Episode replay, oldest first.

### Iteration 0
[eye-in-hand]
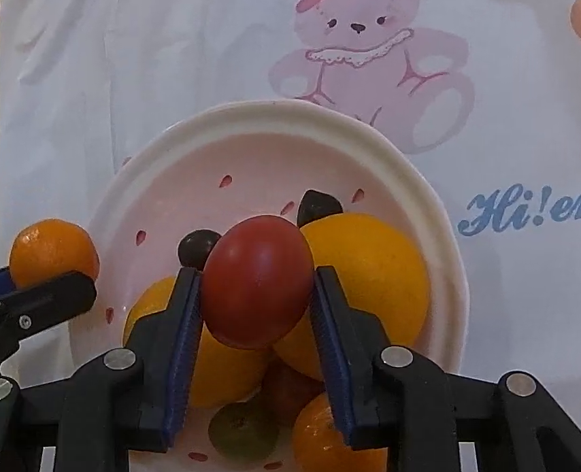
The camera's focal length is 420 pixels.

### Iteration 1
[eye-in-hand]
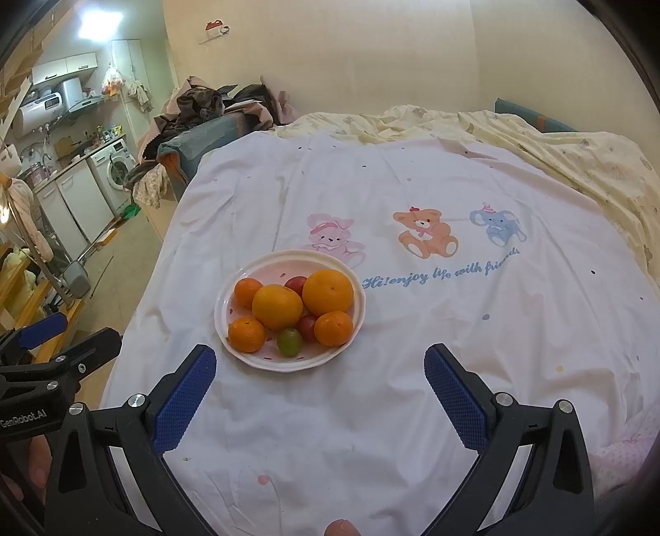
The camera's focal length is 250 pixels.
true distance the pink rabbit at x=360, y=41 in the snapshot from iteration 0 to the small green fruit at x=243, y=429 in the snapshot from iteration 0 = 19.8cm
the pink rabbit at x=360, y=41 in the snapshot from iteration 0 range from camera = 20.4cm
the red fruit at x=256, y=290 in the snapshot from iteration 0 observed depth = 10.7cm
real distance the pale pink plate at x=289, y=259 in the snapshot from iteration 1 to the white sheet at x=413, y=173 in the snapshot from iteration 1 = 40.5cm
